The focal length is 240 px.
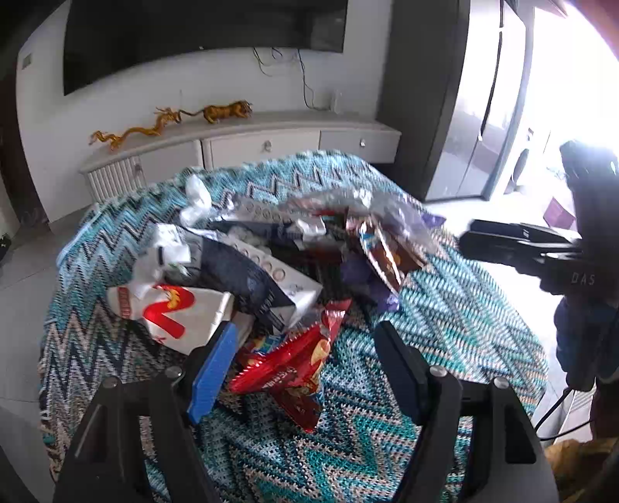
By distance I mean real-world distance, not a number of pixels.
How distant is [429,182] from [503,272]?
2.280 feet

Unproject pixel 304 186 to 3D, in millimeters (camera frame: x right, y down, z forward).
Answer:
(-3, -125, 386)

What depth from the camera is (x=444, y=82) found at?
2.803 ft

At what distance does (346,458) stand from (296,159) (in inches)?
18.63

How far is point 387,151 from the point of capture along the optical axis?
53.41 inches

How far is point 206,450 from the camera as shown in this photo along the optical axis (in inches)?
4.72

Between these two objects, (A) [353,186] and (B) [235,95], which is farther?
(B) [235,95]

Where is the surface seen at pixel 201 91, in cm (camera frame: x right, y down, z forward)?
(-55.0, -88.6, 92.5)

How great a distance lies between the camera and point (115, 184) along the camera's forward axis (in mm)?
801

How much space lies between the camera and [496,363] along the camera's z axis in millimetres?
180

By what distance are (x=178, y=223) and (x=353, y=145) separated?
1.21 metres

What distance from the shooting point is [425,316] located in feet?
0.72

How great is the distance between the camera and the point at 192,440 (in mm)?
43

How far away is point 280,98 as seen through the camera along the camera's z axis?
1149 millimetres

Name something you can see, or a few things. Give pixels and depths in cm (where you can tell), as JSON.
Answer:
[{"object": "low white cabinet", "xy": [270, 142], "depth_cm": 104.9}, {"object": "bright glass door", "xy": [560, 115]}, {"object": "wall television", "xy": [201, 35]}, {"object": "red wrapper", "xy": [290, 364], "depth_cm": 12.6}, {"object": "teal zigzag cloth", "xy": [444, 309], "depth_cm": 22.7}]

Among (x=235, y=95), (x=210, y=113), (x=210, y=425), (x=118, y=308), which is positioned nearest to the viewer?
(x=210, y=425)

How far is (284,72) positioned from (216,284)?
1.37 meters

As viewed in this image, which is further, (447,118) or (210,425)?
(447,118)
